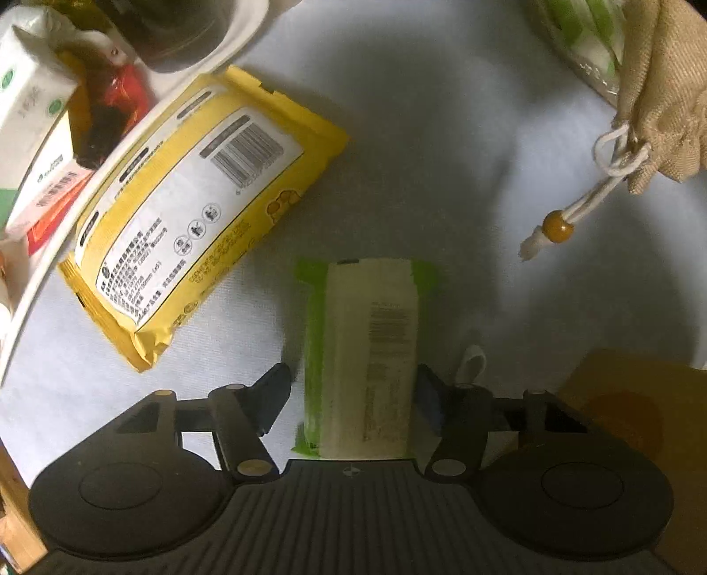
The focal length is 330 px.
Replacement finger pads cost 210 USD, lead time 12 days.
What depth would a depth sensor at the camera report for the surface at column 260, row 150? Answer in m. That's 0.124 metres.
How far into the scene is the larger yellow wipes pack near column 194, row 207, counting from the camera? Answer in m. Looks like 0.120 metres.
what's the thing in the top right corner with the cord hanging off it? a burlap drawstring pouch
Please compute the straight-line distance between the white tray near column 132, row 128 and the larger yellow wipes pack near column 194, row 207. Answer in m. Roughly 0.096 metres in a straight line.
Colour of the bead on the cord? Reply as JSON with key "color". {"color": "orange-brown"}
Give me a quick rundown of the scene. A black two-finger gripper is over a pale surface, with a white and green packet between its fingers. A yellow and white packet lies to the left, next to a white-rimmed container full of assorted items. On the right there's a burlap pouch with a beaded cord and a brown object in the lower corner.
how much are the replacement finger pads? 210 USD
